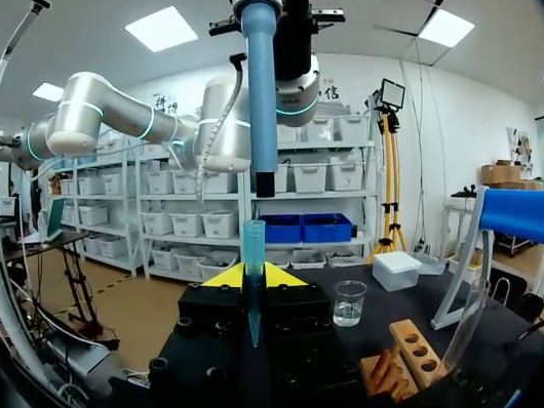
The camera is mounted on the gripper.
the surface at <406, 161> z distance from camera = 216 centimeters.
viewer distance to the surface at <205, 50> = 199 centimeters.
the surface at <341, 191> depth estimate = 174 centimeters.
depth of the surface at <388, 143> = 154 centimeters.
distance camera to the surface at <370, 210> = 218 centimeters.
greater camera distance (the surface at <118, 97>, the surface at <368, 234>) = The surface at <368, 234>.
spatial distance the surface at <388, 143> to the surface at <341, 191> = 58 centimeters.
